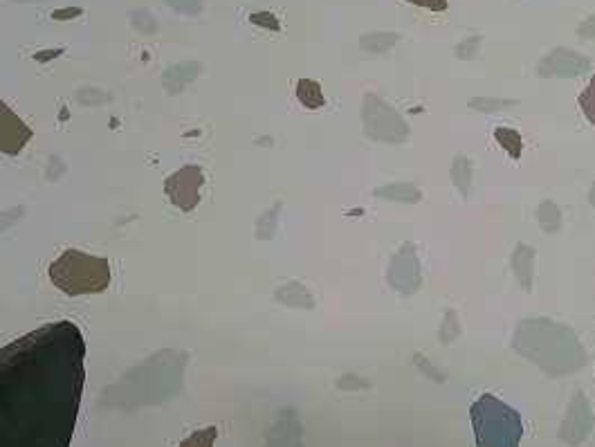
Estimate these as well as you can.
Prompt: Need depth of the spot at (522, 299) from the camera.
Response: 23.0 centimeters

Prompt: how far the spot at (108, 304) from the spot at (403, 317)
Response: 8.1 centimeters

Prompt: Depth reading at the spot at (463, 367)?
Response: 22.3 centimeters

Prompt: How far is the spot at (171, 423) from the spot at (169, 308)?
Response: 3.3 centimeters

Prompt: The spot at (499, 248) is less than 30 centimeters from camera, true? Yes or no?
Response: Yes

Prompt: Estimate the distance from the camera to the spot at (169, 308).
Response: 24.4 centimeters

